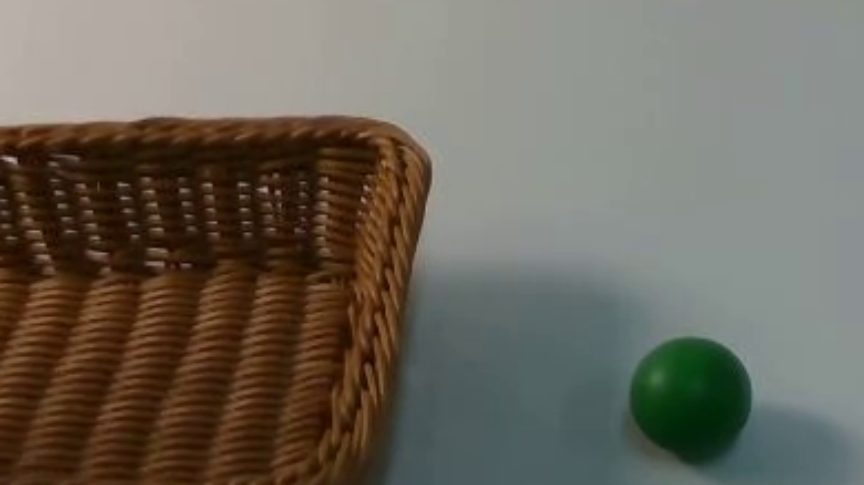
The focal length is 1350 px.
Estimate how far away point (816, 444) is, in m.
0.51
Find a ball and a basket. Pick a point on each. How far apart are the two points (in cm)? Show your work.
Ball: pixel (687, 397), depth ≈ 47.8 cm
Basket: pixel (379, 306), depth ≈ 49.6 cm
Difference across the image ≈ 11.6 cm
Depth difference = 49.6 - 47.8 = 1.8 cm
Straight-line distance = √(difference across the image² + depth difference²) = √(11.6² + 1.8²) = 11.7 cm
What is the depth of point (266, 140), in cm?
54.7
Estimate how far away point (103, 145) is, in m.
0.55
